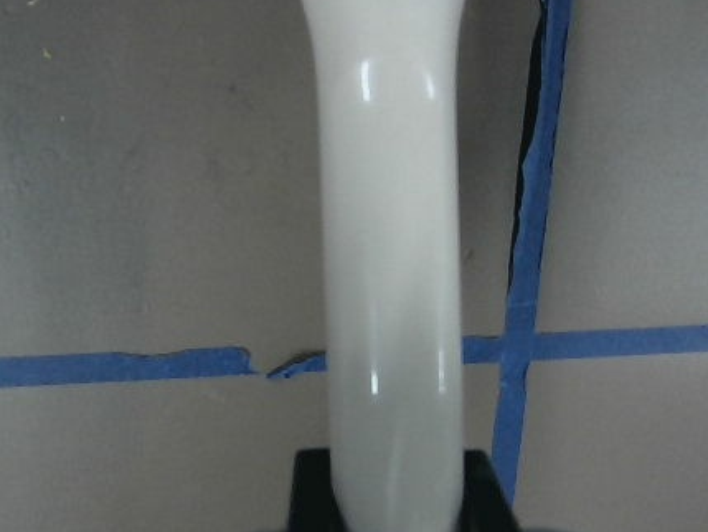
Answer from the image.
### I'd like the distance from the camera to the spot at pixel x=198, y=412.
Around 9.4 in

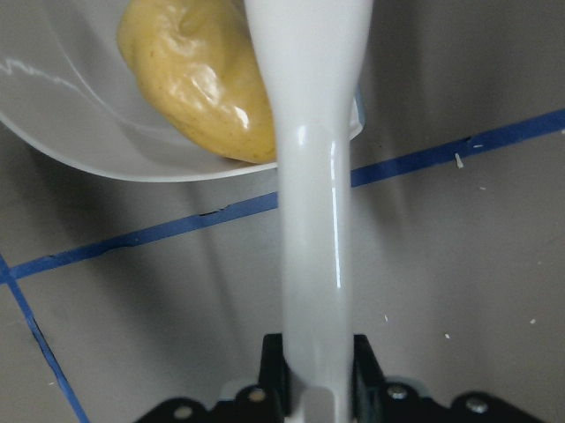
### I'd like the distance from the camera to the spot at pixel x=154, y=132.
Around 9.5 in

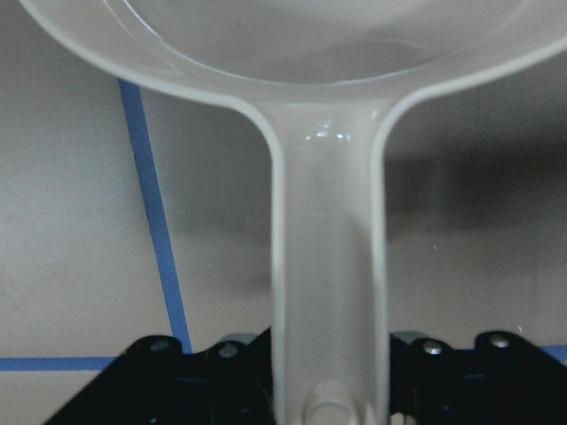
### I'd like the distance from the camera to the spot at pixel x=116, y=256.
Around 8.7 in

